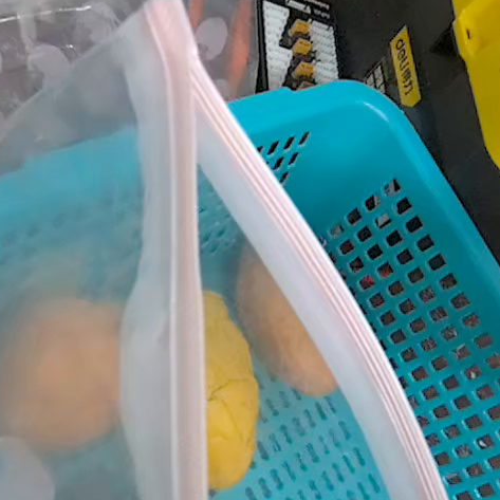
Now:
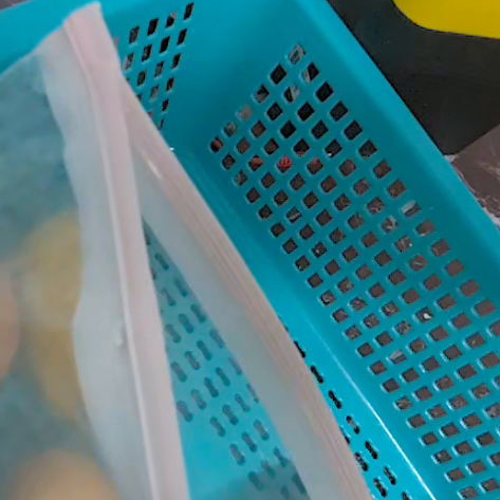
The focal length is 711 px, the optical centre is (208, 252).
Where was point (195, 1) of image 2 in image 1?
[310, 131]
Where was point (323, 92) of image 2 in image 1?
[413, 224]
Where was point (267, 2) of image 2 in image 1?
[372, 140]
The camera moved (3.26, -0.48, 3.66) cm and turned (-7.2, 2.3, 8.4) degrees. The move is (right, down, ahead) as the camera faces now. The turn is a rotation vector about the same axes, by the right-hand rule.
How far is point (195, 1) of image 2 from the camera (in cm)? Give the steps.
Match in image 1: (310, 131)
Lens distortion: small, but non-square pixels can throw off triangulation
Depth by eye: about 30.8 cm
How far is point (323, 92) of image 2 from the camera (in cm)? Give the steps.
Match in image 1: (413, 224)
Lens distortion: small, but non-square pixels can throw off triangulation
Depth by eye: about 33.3 cm
